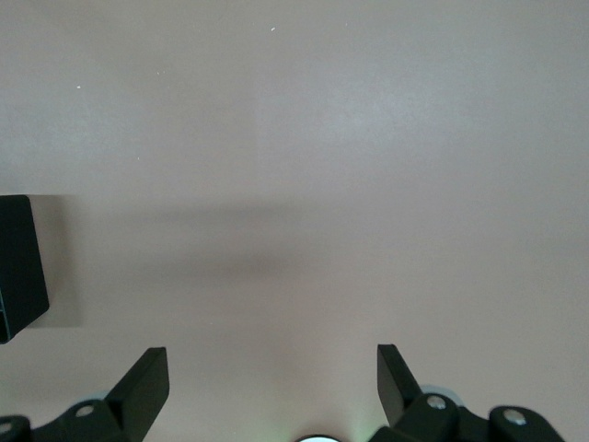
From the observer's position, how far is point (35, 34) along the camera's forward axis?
1.902 feet

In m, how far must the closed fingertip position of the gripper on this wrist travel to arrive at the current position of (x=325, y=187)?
0.460

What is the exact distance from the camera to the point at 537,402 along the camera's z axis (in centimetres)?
66.0

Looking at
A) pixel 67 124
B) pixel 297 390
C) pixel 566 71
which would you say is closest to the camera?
pixel 566 71

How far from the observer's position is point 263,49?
566 millimetres

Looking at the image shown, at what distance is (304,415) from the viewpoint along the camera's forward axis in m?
0.693

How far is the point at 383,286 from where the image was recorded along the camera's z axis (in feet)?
2.077

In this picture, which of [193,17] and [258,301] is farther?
[258,301]

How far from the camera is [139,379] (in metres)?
0.124

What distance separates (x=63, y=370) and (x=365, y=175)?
0.699 m

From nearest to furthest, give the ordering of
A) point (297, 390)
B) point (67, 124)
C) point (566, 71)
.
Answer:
point (566, 71) → point (67, 124) → point (297, 390)

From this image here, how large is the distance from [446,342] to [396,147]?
1.194ft

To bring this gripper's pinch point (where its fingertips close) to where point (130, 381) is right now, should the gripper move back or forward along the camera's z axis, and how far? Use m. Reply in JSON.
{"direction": "back", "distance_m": 0.045}

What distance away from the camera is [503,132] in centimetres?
57.1

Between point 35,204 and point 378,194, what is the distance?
611mm

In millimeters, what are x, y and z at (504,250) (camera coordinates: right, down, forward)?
(358, 47, 608)

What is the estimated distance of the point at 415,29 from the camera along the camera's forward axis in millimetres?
549

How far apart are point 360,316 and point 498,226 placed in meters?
0.284

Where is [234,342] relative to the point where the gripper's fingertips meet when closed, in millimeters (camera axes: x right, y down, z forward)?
(-107, 166, 506)

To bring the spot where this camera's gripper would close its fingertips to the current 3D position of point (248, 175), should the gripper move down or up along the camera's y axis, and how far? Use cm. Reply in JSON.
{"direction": "up", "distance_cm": 14.0}

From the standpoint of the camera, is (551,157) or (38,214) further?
(38,214)

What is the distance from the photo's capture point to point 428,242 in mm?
613

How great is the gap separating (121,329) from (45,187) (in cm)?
29.4

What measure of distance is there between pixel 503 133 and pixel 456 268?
0.235 meters

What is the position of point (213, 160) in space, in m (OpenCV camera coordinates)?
(-0.141, -0.105, 0.605)

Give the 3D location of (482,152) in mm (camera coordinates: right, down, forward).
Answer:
(304, -115, 579)

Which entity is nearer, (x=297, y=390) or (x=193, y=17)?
(x=193, y=17)
